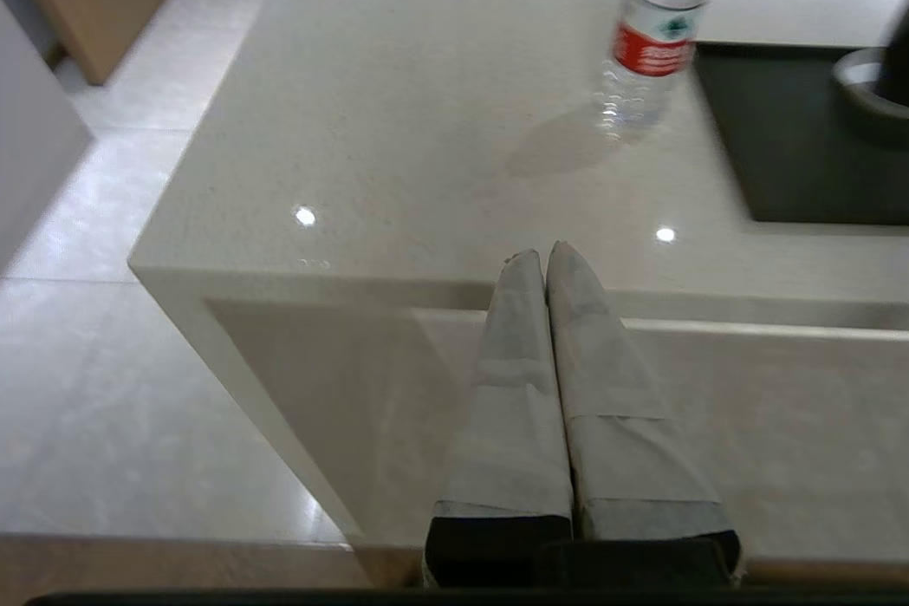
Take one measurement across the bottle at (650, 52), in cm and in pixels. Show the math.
True span ≈ 6.5 cm
Opposite edges: (613, 42), (688, 64)
Span in pixels = √((688 - 613)² + (64 - 42)²) = 78 px
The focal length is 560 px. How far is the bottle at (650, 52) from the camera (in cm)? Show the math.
Distance from the camera = focal length · true span / span in pixels = 560 · 6.5 / 78 = 46.7 cm
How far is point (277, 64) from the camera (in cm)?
54.8
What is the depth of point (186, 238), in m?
0.425
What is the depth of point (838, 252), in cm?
43.3
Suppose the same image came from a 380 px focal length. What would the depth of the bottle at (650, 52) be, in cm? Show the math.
Distance from the camera = focal length · true span / span in pixels = 380 · 6.5 / 78 = 31.7 cm
